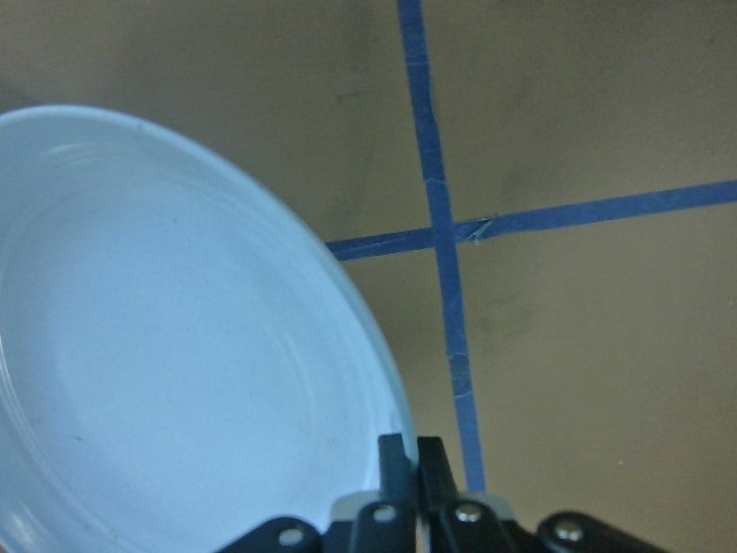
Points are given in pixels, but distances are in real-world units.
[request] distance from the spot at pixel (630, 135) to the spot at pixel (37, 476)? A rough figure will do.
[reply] 293 millimeters
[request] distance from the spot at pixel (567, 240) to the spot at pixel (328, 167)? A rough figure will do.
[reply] 116 millimeters
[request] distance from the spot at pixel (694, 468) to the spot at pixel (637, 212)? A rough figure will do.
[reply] 141 millimeters
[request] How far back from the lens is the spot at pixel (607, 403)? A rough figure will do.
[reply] 269 millimeters
